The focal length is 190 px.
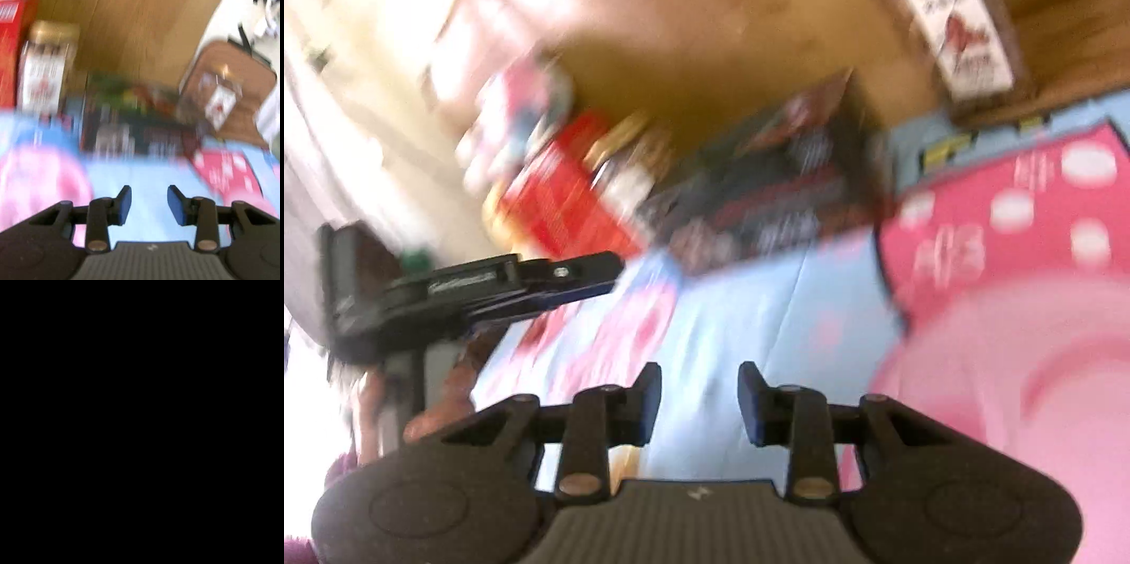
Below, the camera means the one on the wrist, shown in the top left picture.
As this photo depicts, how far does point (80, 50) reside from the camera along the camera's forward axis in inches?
14.22

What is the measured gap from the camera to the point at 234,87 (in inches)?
15.14

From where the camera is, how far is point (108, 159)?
0.266 metres

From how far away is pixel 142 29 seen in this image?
1.179ft

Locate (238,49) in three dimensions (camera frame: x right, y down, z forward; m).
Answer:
(0.268, -0.256, 0.417)

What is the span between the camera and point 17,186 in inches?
7.01

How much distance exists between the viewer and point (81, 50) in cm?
36.1

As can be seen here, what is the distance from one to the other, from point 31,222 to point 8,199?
0.452ft

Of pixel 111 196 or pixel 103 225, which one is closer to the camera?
pixel 103 225

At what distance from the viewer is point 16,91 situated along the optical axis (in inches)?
10.07

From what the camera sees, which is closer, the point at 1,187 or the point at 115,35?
the point at 1,187

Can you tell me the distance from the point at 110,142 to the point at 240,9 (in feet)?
1.556

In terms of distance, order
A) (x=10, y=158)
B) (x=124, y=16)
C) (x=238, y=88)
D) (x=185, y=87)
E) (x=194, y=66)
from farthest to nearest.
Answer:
(x=185, y=87), (x=194, y=66), (x=238, y=88), (x=124, y=16), (x=10, y=158)

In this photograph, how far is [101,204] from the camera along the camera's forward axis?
0.295 ft

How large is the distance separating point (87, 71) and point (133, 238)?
0.360 meters

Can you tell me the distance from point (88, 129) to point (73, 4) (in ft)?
0.905

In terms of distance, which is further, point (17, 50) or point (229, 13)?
point (229, 13)

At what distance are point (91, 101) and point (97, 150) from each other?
0.243 ft

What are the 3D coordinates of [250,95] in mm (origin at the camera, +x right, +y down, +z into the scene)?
(372, -155, 538)

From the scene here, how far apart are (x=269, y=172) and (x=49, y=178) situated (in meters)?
0.502

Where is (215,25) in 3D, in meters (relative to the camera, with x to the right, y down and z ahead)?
(0.186, -0.294, 0.378)

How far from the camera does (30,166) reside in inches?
8.13

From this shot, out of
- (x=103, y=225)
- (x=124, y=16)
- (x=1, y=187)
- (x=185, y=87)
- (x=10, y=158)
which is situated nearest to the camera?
(x=103, y=225)
